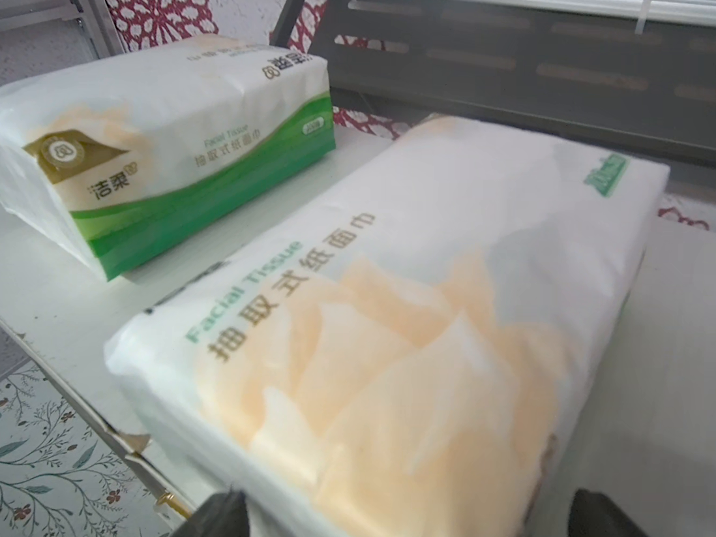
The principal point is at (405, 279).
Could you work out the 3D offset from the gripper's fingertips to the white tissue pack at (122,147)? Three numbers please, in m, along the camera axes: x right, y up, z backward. (-0.105, 0.093, -0.065)
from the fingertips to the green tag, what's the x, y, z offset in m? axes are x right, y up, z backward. (0.063, 0.079, -0.044)
